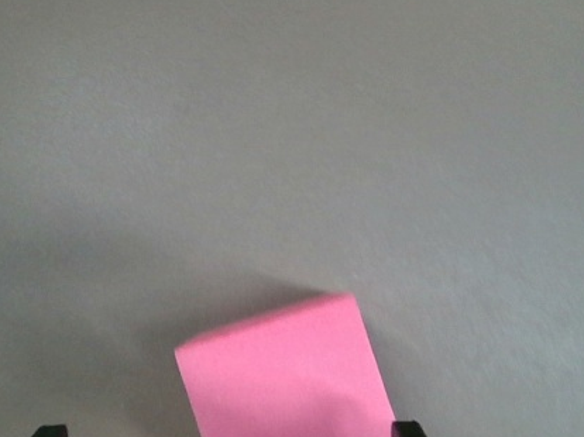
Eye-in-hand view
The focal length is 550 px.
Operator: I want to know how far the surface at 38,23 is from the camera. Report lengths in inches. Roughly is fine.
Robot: Roughly 9 inches from the viewpoint.
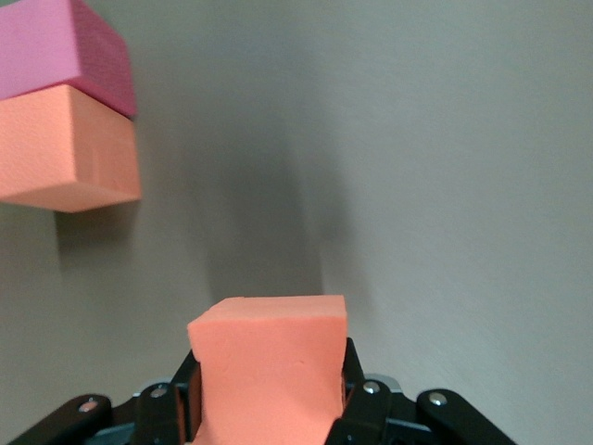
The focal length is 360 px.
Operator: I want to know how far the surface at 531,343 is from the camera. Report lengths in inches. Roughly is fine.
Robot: Roughly 8 inches from the viewpoint.
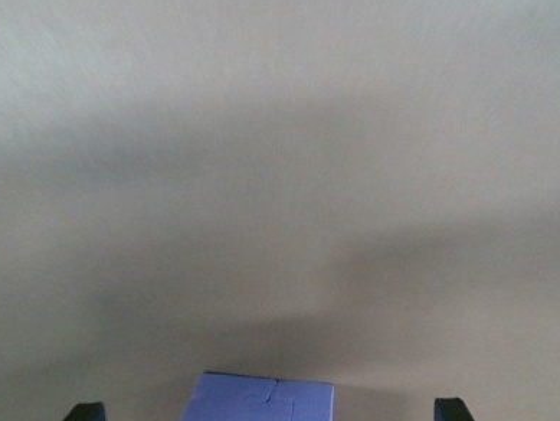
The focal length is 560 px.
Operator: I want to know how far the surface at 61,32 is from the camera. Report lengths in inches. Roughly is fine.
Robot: Roughly 9 inches from the viewpoint.
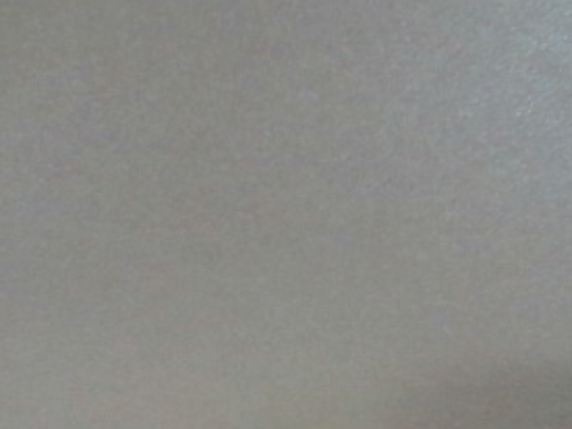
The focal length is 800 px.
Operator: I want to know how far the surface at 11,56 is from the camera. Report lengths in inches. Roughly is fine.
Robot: Roughly 7 inches from the viewpoint.
